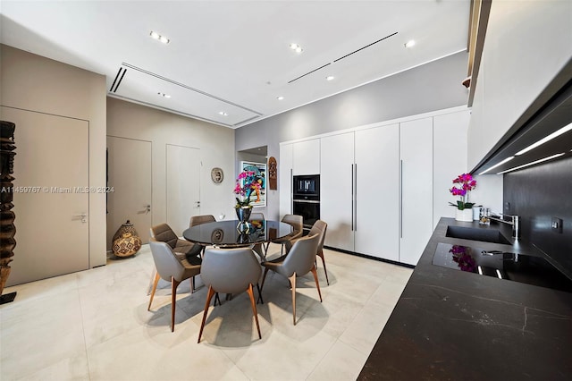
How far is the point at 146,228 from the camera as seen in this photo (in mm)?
4555

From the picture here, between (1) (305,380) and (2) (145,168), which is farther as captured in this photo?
(2) (145,168)

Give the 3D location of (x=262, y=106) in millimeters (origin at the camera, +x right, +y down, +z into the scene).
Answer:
(-564, -1989, 4758)

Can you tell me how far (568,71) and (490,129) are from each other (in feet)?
2.68

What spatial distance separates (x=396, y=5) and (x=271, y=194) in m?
4.28

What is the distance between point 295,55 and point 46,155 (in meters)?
3.93

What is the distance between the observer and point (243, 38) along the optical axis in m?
2.56

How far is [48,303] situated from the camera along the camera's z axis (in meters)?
2.33

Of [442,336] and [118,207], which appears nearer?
[442,336]

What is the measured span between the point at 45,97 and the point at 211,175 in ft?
10.8

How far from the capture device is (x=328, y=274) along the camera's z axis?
9.85 feet

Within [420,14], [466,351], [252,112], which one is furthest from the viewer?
[252,112]

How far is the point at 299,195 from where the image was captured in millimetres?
4582

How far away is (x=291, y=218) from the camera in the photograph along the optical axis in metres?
3.51

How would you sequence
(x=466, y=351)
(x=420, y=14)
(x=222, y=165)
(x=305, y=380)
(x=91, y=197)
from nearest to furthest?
(x=466, y=351) < (x=305, y=380) < (x=420, y=14) < (x=91, y=197) < (x=222, y=165)

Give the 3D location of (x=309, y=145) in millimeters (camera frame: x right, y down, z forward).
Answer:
(515, -982, 4348)

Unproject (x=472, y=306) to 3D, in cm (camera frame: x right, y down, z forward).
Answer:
(74, 46, 79)

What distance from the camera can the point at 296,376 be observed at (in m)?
1.42

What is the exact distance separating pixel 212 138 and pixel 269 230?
416cm

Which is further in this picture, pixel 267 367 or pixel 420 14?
pixel 420 14

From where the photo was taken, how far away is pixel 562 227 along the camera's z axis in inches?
44.4

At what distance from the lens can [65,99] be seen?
10.1 ft

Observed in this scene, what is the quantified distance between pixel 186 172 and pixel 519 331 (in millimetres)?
5792
